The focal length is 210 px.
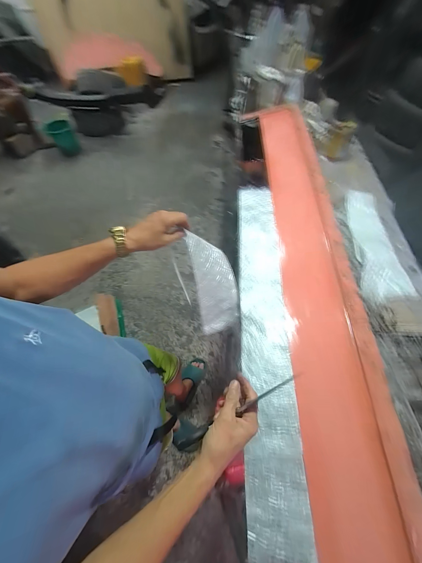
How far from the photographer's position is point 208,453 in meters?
0.30

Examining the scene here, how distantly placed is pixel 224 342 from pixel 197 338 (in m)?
0.17

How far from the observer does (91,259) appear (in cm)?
38.7

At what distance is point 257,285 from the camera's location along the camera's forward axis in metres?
0.61

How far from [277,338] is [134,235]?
0.41 m

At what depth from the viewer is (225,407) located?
13.10 inches

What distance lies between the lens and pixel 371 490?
1.296ft

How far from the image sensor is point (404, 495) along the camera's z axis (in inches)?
14.54

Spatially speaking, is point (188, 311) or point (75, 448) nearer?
point (75, 448)

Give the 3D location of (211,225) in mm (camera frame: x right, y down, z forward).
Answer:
(7, -446, 1705)

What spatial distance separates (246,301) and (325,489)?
0.42m

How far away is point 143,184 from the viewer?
2132 mm

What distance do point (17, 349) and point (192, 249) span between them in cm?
32.1

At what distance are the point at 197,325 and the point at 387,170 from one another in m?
1.65

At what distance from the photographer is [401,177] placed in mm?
1364

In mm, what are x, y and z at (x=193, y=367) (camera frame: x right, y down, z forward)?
(-99, 499, 1245)

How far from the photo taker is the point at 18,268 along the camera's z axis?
352 millimetres

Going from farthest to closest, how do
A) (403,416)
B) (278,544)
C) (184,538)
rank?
1. (184,538)
2. (403,416)
3. (278,544)

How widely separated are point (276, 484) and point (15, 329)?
498 millimetres

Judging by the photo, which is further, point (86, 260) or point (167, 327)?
point (167, 327)

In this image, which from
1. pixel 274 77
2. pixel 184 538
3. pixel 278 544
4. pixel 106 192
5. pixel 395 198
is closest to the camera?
pixel 278 544

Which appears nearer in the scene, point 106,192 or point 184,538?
point 184,538

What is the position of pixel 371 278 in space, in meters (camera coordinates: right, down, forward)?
(0.519, -0.009, 0.693)
